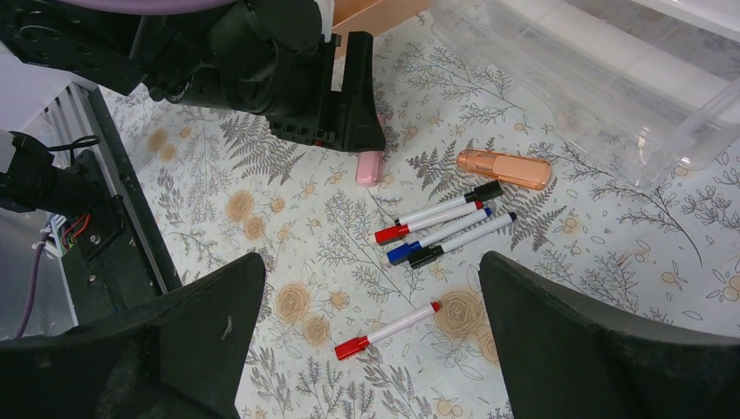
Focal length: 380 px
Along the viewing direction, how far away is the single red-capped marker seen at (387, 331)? roughly 34.2 centimeters
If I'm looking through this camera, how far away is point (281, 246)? roughly 42.2 centimeters
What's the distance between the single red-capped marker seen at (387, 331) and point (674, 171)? roughly 27.7 centimeters
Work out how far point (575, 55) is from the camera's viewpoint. roughly 30.3 centimeters
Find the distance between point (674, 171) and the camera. roughly 30.7 centimeters
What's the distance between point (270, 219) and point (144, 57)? roughly 23.8 centimeters
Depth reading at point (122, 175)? roughly 57.2 centimeters
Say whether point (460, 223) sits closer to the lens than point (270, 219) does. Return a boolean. true
